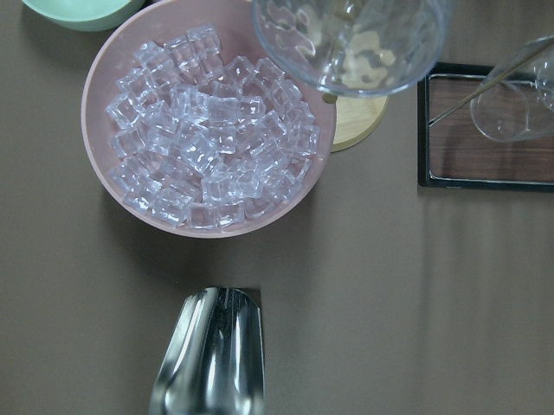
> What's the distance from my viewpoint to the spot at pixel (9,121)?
about 15.4 inches
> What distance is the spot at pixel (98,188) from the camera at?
about 15.4 inches
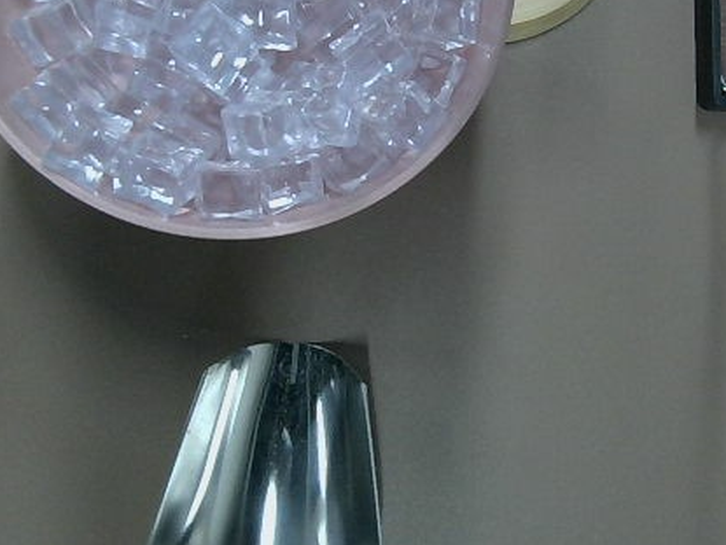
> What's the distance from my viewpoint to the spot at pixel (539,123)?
about 14.7 inches
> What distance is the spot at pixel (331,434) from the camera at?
about 14.0 inches
